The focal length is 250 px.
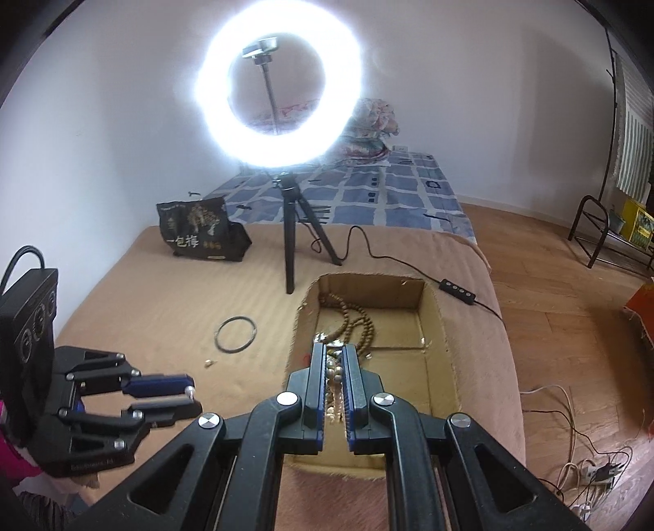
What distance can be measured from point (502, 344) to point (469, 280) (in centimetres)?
15.1

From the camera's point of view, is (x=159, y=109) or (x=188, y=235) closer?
(x=188, y=235)

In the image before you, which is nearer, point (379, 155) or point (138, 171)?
point (138, 171)

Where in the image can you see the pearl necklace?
[334,392]

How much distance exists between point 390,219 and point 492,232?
0.94 metres

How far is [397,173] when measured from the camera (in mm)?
976

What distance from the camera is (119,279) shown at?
508mm

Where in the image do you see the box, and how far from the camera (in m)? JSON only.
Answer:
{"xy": [437, 327], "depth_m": 0.293}

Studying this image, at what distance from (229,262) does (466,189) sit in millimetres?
1557

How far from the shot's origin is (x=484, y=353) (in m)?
0.32

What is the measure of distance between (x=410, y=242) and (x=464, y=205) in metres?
1.23

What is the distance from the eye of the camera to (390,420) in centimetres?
7.0

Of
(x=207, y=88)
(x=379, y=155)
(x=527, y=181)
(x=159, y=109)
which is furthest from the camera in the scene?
(x=527, y=181)

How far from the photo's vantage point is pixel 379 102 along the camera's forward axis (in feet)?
2.93

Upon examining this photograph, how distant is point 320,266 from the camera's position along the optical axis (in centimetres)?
49.3

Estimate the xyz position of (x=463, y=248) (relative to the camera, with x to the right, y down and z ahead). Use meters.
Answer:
(0.303, -0.079, 0.508)

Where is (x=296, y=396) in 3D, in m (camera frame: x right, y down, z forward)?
(-0.011, 0.038, 0.079)

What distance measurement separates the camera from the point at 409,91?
110.1 cm

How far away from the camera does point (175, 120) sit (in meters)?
0.66
